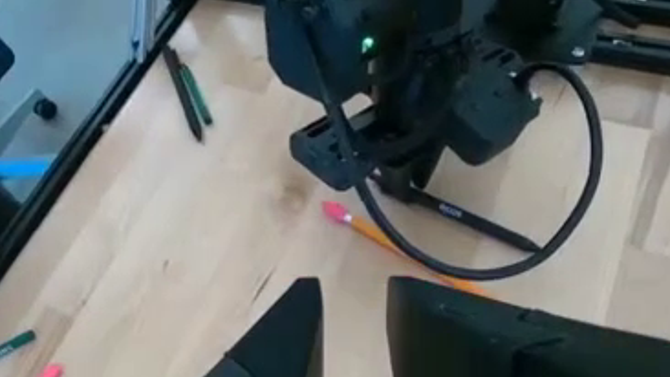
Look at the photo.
Input: distance camera the point at x=398, y=193
Give it in cm. Round it.
Output: From where the picture was taken, the point at x=398, y=193 is about 47 centimeters away.
Input: distance camera the point at x=11, y=176
Give it in cm. Round it.
Output: From where the picture was taken, the point at x=11, y=176 is about 147 centimeters away.
Input: distance camera the point at x=275, y=19
Give it in cm. Round it.
Output: From where the picture was taken, the point at x=275, y=19 is about 31 centimeters away.
